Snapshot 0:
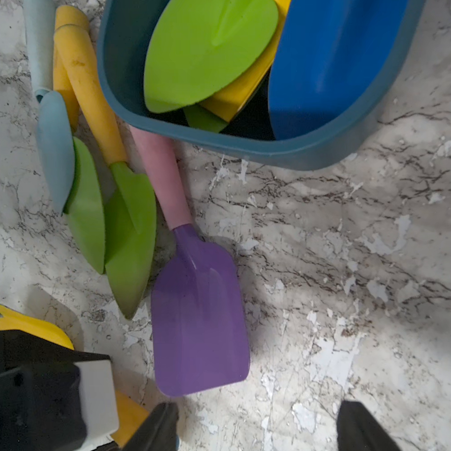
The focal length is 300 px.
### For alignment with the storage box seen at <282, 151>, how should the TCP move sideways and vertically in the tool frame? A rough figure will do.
1 cm right, then 7 cm up

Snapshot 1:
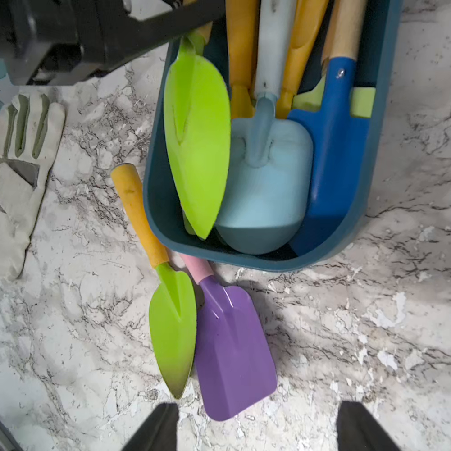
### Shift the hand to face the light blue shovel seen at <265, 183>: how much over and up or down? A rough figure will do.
1 cm right, then 3 cm up

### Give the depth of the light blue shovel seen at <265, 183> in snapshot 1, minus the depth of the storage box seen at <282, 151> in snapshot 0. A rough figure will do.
8 cm

